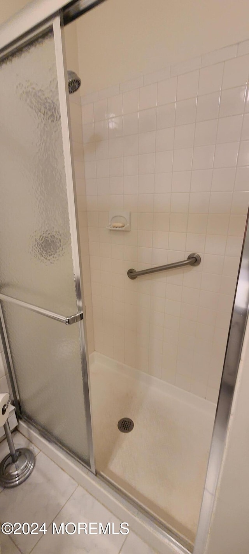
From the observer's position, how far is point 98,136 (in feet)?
4.53

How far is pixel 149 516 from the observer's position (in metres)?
0.87

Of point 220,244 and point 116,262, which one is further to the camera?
point 116,262

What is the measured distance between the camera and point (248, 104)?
93 centimetres

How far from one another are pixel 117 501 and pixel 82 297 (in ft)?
2.96

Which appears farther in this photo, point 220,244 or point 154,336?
point 154,336

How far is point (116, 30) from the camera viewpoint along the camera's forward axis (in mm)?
1174

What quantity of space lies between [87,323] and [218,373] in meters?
1.04

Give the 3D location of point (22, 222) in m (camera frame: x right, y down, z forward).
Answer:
(-0.40, -0.21, 0.84)

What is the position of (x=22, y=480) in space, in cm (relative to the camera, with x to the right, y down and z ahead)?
(-50, 100, 107)

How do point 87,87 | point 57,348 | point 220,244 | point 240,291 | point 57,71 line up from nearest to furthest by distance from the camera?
point 240,291
point 57,71
point 57,348
point 220,244
point 87,87

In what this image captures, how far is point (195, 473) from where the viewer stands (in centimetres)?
110

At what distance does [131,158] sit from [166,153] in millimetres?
223

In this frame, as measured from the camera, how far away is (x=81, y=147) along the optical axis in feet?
4.78

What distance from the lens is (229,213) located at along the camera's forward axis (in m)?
1.08

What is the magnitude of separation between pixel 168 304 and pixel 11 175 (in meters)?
1.07

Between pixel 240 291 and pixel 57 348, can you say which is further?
pixel 57 348

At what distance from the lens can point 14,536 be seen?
90cm

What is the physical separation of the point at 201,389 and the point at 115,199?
1368mm

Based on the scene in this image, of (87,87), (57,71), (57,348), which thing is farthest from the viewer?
(87,87)

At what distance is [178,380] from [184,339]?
1.11 feet

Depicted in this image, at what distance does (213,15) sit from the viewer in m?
0.92

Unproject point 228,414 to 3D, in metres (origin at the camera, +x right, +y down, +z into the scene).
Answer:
(0.23, 0.30, 0.47)
